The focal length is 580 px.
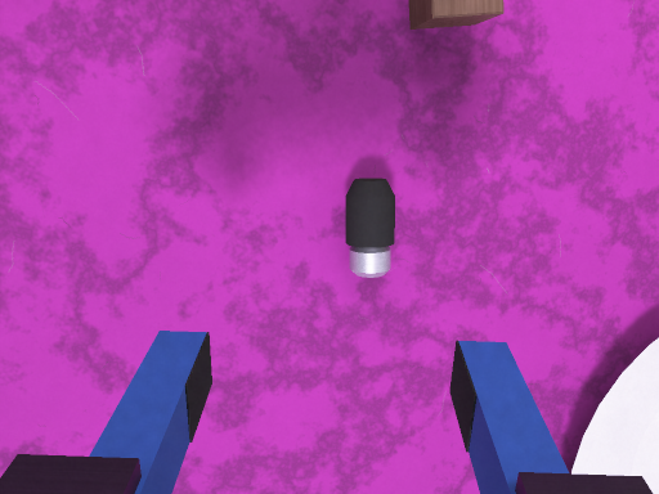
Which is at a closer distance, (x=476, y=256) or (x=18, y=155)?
(x=18, y=155)

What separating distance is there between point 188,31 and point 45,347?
0.477 ft

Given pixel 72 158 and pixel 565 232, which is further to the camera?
pixel 565 232

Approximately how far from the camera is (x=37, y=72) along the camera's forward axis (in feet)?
0.738

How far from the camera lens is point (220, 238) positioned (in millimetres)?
251

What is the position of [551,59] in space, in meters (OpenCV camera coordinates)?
(0.099, -0.084, 0.260)

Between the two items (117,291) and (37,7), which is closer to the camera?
(37,7)

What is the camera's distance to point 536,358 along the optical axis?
11.42 inches

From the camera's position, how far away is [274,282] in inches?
10.19

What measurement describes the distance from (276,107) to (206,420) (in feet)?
0.473

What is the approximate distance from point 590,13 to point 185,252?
20.7 cm

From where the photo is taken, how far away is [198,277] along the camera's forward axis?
25.2 centimetres

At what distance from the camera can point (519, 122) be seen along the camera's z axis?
26.3 cm

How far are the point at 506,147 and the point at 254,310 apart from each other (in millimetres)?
136

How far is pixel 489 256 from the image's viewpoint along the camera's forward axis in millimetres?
274

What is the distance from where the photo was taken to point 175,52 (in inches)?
9.14

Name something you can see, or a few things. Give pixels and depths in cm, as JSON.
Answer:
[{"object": "plug", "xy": [370, 225], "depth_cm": 23.9}]

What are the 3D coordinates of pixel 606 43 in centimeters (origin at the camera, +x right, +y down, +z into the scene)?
(12.5, -9.2, 26.3)
